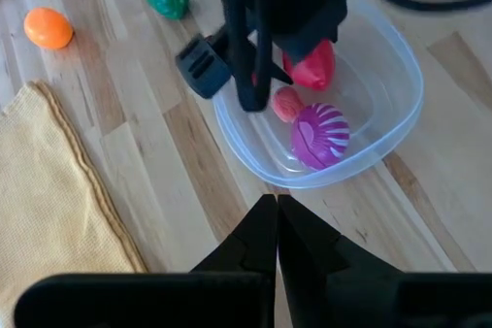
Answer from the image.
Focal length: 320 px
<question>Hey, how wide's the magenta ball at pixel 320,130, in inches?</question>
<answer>Roughly 1.8 in.</answer>
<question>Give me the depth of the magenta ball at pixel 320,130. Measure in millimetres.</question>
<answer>Roughly 261 mm.</answer>
